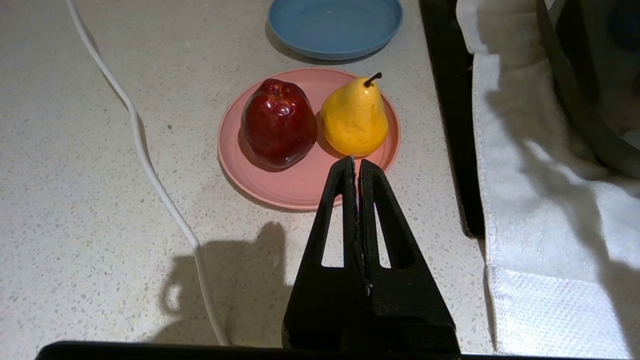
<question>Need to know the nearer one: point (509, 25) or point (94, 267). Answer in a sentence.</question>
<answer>Point (94, 267) is nearer.</answer>
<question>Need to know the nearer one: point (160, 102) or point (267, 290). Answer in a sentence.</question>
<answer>Point (267, 290) is nearer.</answer>
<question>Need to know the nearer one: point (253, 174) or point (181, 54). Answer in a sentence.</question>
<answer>Point (253, 174) is nearer.</answer>
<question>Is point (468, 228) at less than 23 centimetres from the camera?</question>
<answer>No.</answer>
